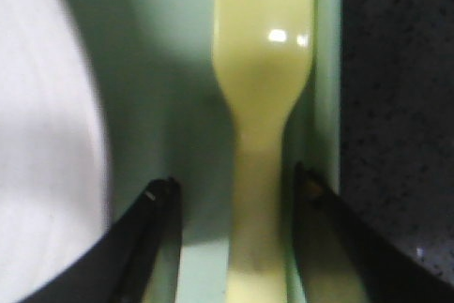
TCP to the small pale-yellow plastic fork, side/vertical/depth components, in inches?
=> 0.2 in to the right; 1.8 in up; 0.3 in forward
